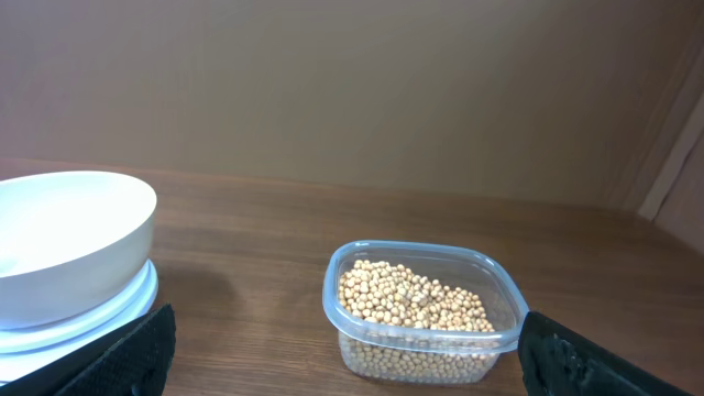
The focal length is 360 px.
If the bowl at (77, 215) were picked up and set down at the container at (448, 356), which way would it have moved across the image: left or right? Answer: Right.
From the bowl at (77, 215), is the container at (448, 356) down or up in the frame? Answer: Down.
